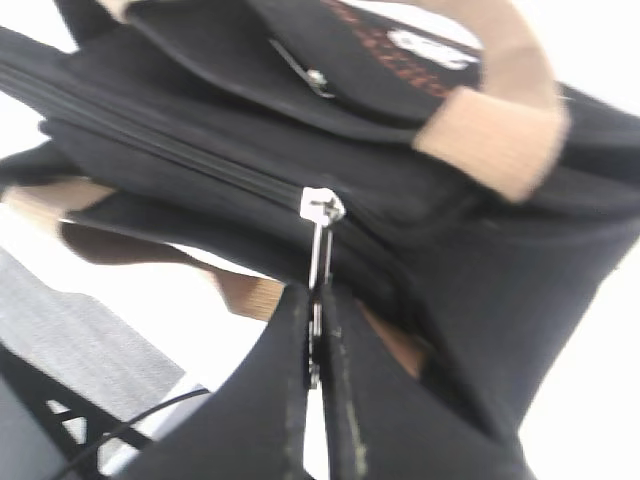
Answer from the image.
The real-world distance between the surface at column 212, row 428 and the surface at column 382, row 460 is approximately 2.3cm.
Looking at the surface at column 382, row 460 and the surface at column 52, row 304, the one further back is the surface at column 52, row 304.
From the lens, the surface at column 21, row 297 is about 153.8cm away.
The distance of the surface at column 52, row 304 from the surface at column 21, row 297 is about 14.0cm.
The depth of the surface at column 618, row 316 is 26.5cm.
From the surface at column 618, row 316 to the surface at column 158, row 452 it is 27.3cm.
Looking through the camera, the surface at column 552, row 30 is about 25.9cm away.
The distance between the lens and the surface at column 212, row 428 is 6.5cm.
